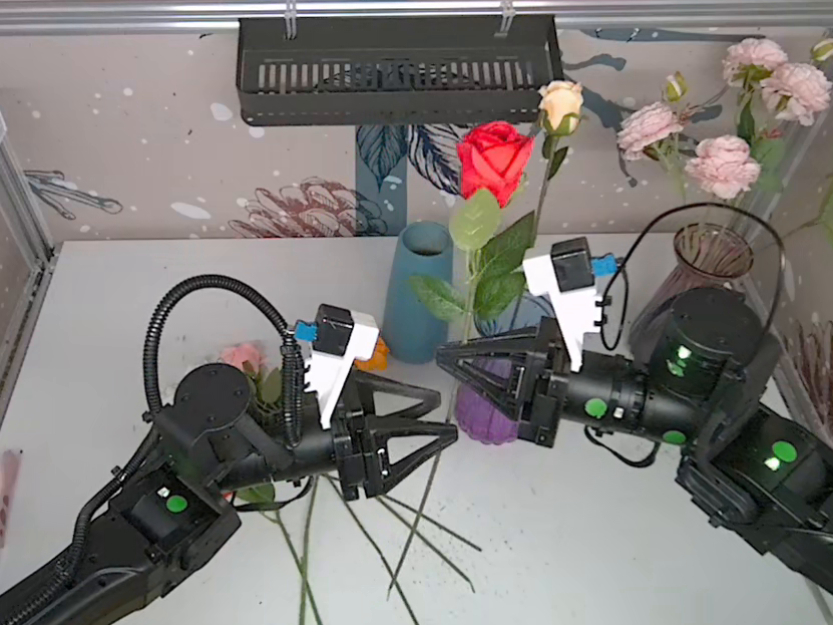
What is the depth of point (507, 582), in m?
0.875
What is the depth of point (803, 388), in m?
1.107
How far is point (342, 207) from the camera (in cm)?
125.1
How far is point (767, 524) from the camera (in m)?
0.483
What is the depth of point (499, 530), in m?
0.916
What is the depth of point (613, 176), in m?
1.212
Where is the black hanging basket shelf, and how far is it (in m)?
(366, 66), 1.103 m
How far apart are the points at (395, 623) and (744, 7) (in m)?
0.897
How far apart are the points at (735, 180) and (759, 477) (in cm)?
50.3
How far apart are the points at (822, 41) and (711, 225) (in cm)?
25.4
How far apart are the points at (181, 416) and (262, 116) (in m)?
0.532
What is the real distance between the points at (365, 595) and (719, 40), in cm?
88.7
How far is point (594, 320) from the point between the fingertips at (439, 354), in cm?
12.5
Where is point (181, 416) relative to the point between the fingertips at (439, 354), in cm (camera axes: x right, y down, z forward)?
-19.4, 4.0, -7.3
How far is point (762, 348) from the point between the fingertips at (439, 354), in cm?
23.2
